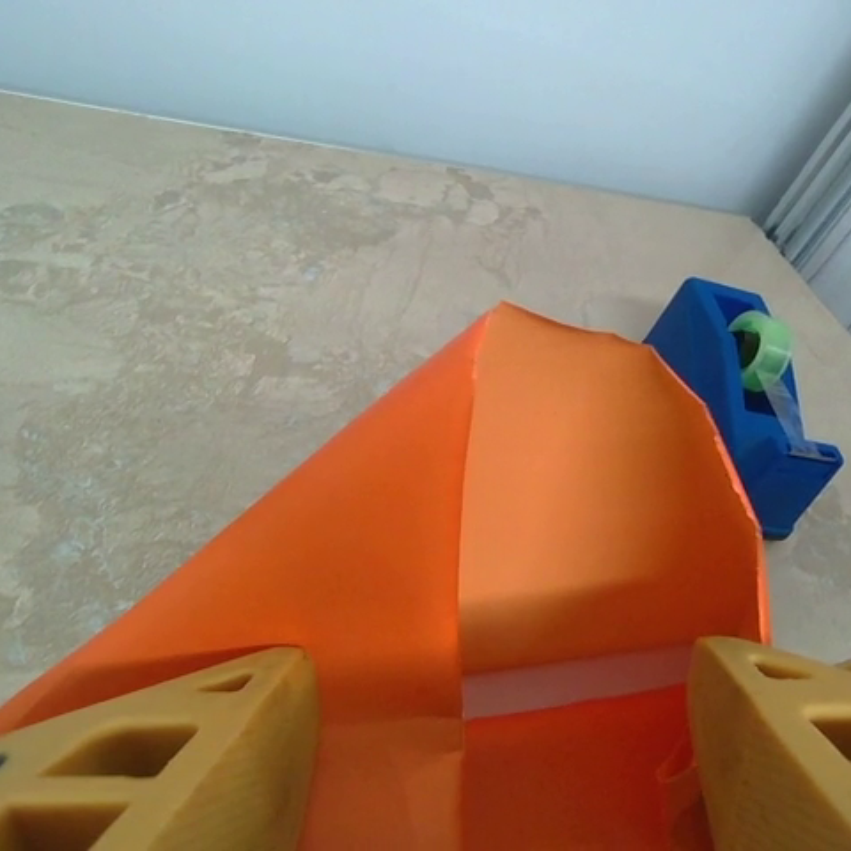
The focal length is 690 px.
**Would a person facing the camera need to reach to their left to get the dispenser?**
Yes.

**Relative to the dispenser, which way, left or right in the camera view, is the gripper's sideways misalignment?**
Left.

